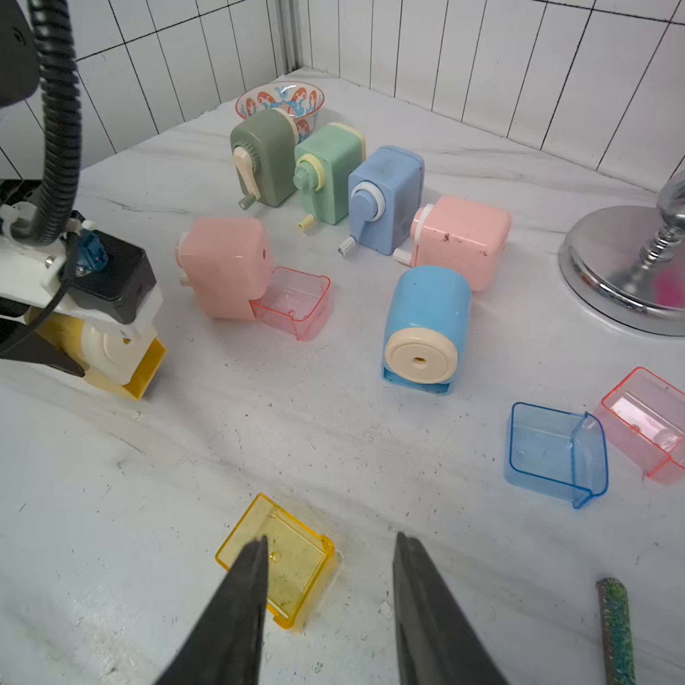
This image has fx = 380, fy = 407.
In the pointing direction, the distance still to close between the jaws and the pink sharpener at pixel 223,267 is 24.6 centimetres.
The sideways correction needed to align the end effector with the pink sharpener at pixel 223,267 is 9.2 centimetres to the left.
